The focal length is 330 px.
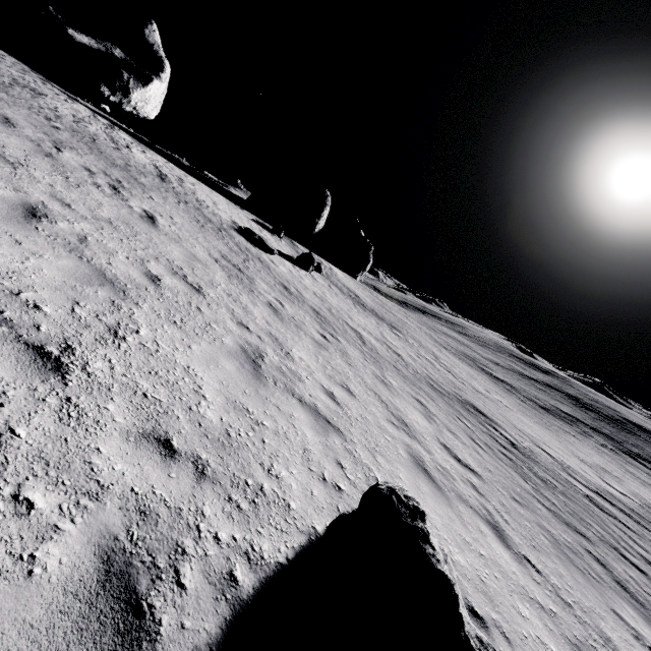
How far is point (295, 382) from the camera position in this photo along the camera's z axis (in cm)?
631

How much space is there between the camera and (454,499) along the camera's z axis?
250 inches

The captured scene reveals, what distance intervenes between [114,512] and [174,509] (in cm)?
45

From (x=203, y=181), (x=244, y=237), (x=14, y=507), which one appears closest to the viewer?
(x=14, y=507)

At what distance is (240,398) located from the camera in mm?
4680

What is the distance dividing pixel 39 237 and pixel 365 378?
7863mm

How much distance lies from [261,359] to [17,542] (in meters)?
4.42

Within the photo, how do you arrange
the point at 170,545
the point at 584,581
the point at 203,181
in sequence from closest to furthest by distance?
1. the point at 170,545
2. the point at 584,581
3. the point at 203,181

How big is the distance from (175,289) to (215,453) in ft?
13.0

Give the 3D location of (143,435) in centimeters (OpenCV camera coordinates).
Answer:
(-173, 105, 310)

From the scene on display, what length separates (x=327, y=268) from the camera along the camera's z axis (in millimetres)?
35375

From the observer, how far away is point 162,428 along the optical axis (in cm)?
331

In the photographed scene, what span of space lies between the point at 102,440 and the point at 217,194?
86.9 ft

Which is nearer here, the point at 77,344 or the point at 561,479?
the point at 77,344

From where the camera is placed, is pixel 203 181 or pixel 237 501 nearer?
pixel 237 501

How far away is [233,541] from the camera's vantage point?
109 inches

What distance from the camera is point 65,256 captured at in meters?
4.79

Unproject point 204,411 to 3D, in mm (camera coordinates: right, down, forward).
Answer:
(-1465, 1045, 3957)

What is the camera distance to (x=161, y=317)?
5.12m

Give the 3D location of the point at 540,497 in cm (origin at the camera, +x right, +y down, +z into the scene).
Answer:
(675, 541, 1021)

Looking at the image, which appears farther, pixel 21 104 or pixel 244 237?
pixel 244 237

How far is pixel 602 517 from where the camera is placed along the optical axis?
12.3m

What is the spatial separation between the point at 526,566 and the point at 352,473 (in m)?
3.99
